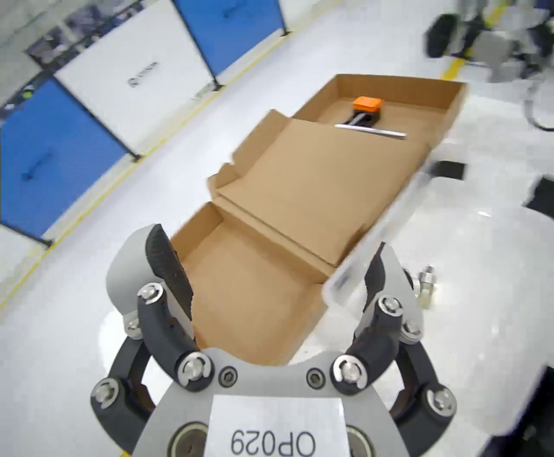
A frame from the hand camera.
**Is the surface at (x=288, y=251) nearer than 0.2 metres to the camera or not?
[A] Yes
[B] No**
B

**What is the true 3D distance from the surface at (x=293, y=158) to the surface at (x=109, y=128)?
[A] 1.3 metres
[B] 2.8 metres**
B

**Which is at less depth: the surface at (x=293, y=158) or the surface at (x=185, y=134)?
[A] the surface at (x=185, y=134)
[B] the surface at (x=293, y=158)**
B

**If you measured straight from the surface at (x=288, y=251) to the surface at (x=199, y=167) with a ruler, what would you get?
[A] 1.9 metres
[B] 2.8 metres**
A

